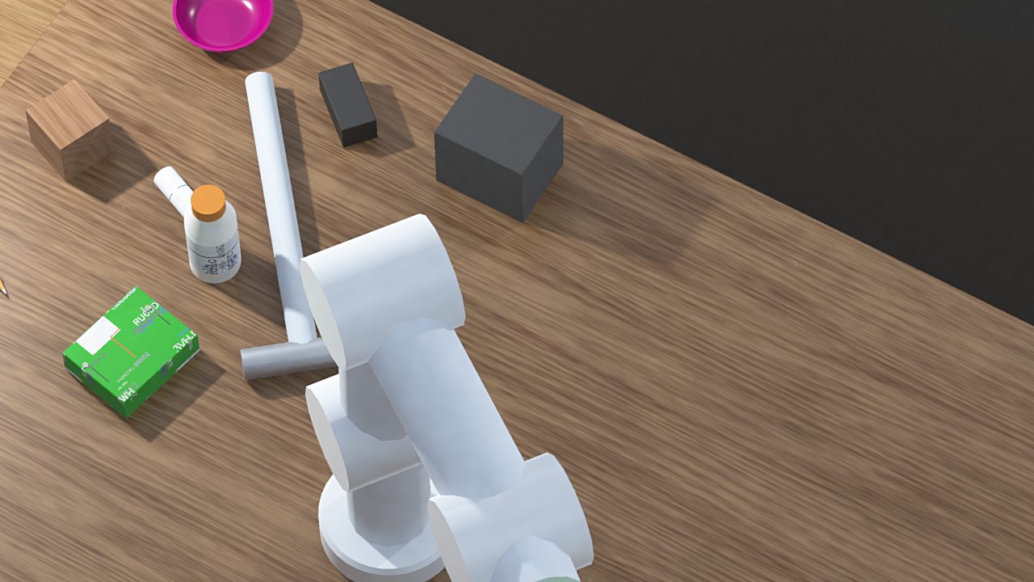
Input: Is pixel column 481, row 47 farther from the camera than the hammer at pixel column 283, row 245, or is it the other way around?
Output: pixel column 481, row 47
Input: Answer this for the image: the box at pixel column 347, row 104 closer to the camera than pixel column 514, row 65?
Output: yes
Input: Depth of the bottle at pixel column 212, row 235 from the viewer? I need it in m.
Output: 4.07 metres
Input: How far away does pixel column 271, row 96 sit from the point where this was shot? I need it in m.
Output: 4.20 metres
